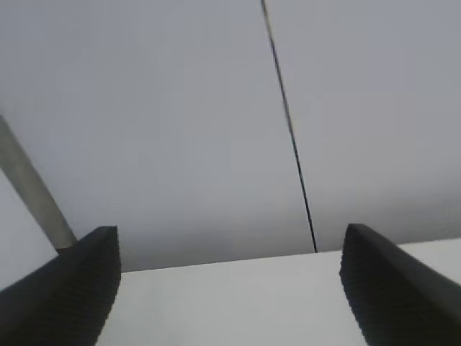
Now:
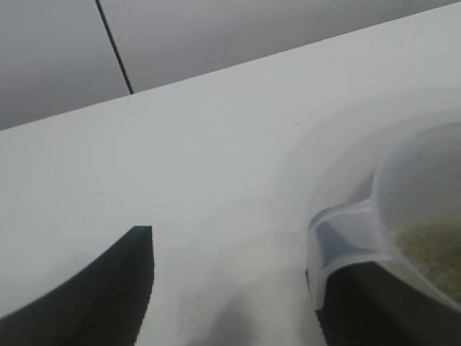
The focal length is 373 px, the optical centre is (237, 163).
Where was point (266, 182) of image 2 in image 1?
out of view
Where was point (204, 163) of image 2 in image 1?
hidden
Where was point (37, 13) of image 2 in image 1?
[266, 187]
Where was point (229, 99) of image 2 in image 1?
hidden
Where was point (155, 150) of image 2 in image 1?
[335, 302]
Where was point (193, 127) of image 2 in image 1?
hidden
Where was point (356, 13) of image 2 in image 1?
out of view
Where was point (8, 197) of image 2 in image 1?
[247, 312]
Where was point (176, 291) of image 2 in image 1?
out of view
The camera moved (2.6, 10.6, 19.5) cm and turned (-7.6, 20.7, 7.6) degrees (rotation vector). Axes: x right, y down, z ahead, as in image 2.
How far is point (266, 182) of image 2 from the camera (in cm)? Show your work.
In image 1: out of view, so can't triangulate
Depth ≈ 23.9 cm
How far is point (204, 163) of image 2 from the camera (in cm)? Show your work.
In image 1: hidden, so can't triangulate
Depth ≈ 26.0 cm
